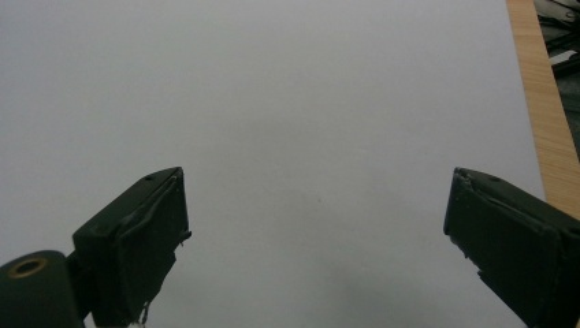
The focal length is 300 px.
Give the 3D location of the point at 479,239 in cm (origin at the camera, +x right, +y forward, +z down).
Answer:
(5.2, 8.0, 2.1)

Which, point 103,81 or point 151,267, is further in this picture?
point 103,81

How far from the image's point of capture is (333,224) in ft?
0.491

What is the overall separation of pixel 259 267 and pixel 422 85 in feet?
0.547

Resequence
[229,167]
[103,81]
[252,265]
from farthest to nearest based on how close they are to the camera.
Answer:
[103,81] → [229,167] → [252,265]

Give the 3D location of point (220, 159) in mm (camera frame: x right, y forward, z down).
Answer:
(-39, 170, -3)

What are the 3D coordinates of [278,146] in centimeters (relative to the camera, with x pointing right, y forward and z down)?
(-0.7, 17.6, -1.0)

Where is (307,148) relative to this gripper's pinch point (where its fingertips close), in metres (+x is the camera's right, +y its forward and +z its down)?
(0.002, 0.064, -0.016)

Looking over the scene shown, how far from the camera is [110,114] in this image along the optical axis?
188mm

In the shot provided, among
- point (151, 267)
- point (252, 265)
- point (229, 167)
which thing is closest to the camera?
point (151, 267)

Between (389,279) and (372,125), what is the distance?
0.308ft

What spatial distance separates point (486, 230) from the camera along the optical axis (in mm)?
77

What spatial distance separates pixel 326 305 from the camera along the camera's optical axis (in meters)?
0.129

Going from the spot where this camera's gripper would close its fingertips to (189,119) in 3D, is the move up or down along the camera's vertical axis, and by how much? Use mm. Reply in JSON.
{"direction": "up", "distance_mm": 34}

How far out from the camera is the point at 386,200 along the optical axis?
158 millimetres

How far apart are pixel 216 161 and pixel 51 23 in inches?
8.00

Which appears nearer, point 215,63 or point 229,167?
point 229,167

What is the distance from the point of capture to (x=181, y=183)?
0.290ft

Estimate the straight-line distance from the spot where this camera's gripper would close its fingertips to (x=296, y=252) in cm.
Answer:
4.6

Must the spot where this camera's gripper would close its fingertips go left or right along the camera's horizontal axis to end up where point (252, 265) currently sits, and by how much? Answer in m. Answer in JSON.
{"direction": "left", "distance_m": 0.026}

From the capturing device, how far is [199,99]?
0.646ft

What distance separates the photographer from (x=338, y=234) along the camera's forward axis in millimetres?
147

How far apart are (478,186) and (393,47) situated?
0.185 meters

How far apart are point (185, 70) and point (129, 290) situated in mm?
183

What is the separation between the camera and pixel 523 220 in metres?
0.066

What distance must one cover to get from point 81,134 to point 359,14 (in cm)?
23.4

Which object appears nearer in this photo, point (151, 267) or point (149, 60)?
point (151, 267)
